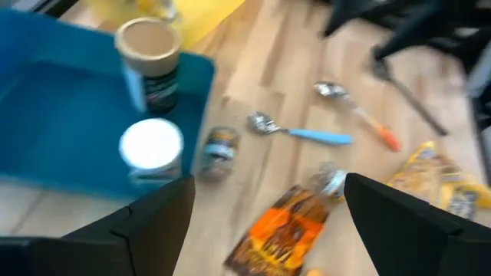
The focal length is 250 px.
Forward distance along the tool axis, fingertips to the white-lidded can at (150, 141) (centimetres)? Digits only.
8.8
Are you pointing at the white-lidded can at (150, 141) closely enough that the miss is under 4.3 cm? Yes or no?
no
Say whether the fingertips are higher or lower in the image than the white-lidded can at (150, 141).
lower
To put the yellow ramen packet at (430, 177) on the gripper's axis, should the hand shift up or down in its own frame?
down
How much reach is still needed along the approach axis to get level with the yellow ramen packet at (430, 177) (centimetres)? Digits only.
19.7
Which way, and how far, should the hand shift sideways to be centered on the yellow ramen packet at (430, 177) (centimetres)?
right by 23.5
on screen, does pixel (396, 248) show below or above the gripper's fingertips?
below
